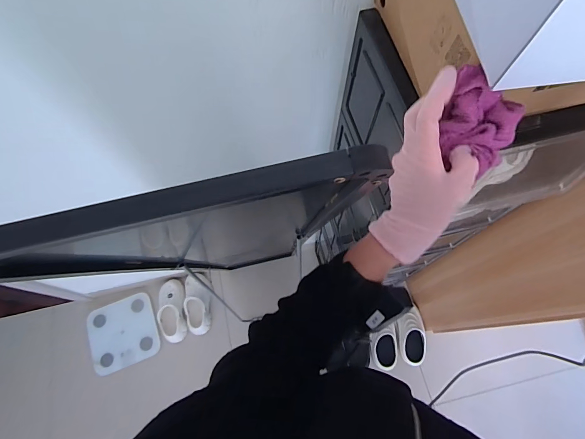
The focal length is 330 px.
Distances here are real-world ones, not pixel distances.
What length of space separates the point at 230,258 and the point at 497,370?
123.6 centimetres

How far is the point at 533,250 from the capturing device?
2.450 ft

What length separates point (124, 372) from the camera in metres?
1.340

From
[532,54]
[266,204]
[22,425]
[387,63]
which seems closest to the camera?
[532,54]

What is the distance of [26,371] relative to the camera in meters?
1.329

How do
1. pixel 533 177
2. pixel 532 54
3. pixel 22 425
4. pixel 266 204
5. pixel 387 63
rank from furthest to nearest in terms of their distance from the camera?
1. pixel 22 425
2. pixel 266 204
3. pixel 533 177
4. pixel 387 63
5. pixel 532 54

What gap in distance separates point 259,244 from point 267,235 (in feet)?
0.140

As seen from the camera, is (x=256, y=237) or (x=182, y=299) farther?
(x=182, y=299)

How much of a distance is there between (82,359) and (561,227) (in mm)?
1663

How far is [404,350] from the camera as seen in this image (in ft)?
4.382

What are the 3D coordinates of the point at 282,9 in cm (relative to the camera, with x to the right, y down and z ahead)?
(-1.4, -30.6, 48.1)

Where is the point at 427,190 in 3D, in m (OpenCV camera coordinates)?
(0.131, -0.028, 0.319)

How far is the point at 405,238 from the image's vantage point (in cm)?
34.3

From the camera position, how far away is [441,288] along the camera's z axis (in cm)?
120.8

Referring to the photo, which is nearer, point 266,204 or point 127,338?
point 266,204

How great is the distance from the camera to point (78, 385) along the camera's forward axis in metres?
1.336

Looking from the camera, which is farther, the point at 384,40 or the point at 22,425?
the point at 22,425

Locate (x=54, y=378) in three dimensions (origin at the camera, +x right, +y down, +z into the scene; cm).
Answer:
(-96.8, 64.7, 134.1)

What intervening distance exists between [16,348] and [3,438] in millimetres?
327

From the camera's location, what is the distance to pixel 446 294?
1.188 meters

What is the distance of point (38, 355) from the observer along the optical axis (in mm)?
1348

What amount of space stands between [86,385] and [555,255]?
163.4cm

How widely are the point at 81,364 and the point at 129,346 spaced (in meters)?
0.223
